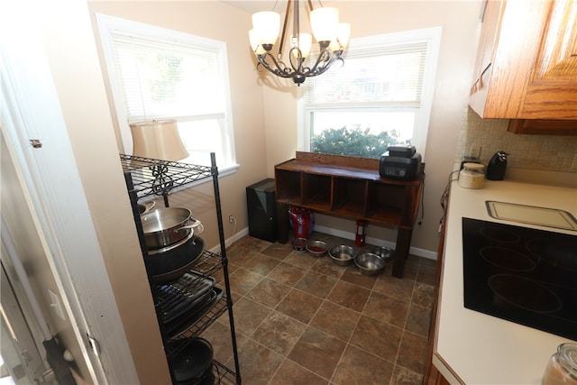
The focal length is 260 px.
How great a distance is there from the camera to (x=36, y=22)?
0.58m

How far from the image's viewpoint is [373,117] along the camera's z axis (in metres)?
2.61

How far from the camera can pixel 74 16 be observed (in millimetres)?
643

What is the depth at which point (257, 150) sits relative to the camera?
3.20m

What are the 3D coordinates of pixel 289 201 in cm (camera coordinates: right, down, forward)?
(1, 10, 283)

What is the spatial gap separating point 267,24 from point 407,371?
221 centimetres

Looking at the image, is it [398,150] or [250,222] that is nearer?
[398,150]

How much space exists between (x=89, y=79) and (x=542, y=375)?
135 cm

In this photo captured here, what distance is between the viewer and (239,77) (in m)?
2.75

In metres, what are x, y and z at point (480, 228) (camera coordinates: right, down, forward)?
(0.97, 0.18, 1.31)

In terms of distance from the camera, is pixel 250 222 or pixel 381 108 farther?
pixel 250 222

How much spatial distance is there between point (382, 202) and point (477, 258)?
5.49 ft

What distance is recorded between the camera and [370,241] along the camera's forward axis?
296 centimetres

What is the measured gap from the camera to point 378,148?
2672 mm

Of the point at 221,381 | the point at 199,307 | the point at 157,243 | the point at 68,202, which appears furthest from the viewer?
the point at 221,381

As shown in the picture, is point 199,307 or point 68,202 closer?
point 68,202

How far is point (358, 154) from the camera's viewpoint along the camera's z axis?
2779 millimetres

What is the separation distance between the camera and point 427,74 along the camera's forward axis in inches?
87.9

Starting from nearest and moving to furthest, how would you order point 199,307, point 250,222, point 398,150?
point 199,307
point 398,150
point 250,222

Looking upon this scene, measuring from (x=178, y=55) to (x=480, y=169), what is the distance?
8.28 feet

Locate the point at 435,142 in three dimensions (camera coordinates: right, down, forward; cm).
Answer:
(132, -45, 235)

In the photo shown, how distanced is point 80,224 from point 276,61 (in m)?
1.46

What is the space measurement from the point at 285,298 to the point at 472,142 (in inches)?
80.0
